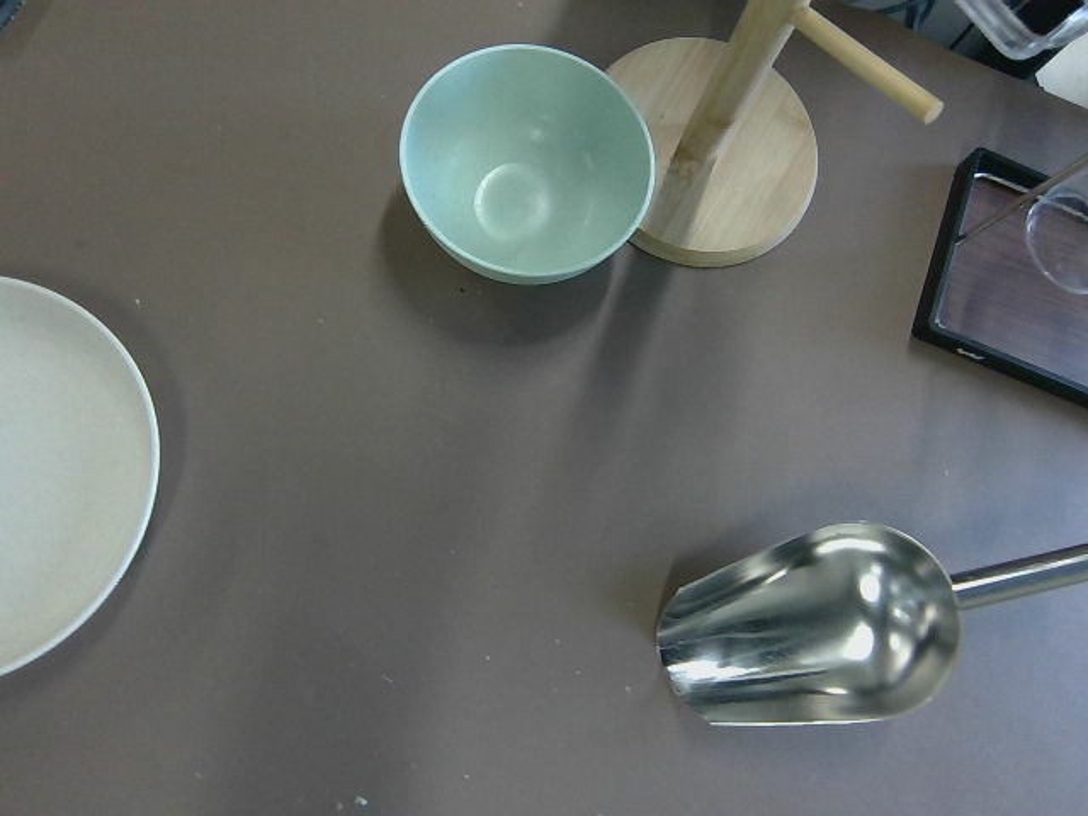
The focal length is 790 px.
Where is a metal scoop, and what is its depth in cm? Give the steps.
Location: (828, 628)
Edges: (872, 524), (872, 719)
Span in the image = 719 - 524 = 195 px
Actual span ~ 9.7 cm
Depth = focal length * actual span / span in the image = 790 * 9.7 / 195 = 39.3 cm
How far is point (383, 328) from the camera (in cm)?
44.0
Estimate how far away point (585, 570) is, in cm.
42.3
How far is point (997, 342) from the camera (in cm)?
47.4
